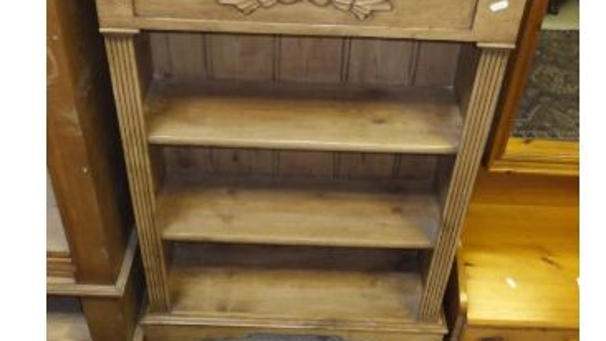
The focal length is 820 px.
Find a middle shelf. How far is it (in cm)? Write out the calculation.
Pixel: (305, 118)
Edge pixels: (146, 111), (461, 121)
Span in pixels = √((461 - 146)² + (121 - 111)²) = 315 px
Actual span ≈ 58.5 cm
Distance = focal length · actual span / span in pixels = 820 · 58.5 / 315 = 152.3 cm
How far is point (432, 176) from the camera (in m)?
1.771
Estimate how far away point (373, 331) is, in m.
1.747
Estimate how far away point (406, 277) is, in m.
1.838
